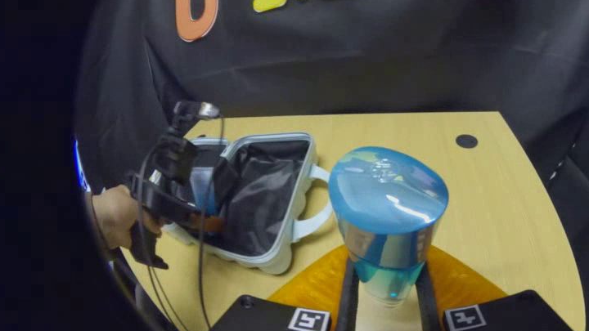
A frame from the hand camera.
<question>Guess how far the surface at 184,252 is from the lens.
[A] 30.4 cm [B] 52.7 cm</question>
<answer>B</answer>
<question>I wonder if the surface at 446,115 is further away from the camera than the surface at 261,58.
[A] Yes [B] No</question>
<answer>B</answer>
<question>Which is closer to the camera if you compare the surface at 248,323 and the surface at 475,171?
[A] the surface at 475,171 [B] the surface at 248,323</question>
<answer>B</answer>
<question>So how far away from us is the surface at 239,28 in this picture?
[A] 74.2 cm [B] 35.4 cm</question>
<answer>A</answer>
